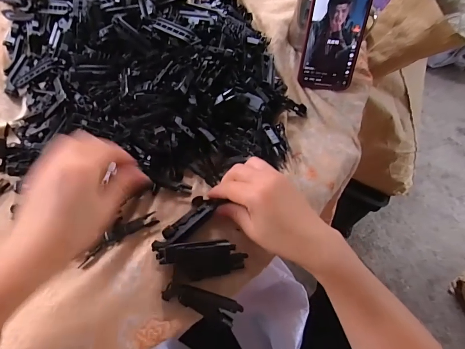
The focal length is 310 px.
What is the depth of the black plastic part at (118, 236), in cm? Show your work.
Edges: (78, 267), (157, 219)
Actual size ~ 9.8 cm
Size in pixels = sqrt((157 - 78)**2 + (267 - 219)**2) = 92 px
Depth = focal length * actual size / size in pixels = 310 * 9.8 / 92 = 33.0 cm
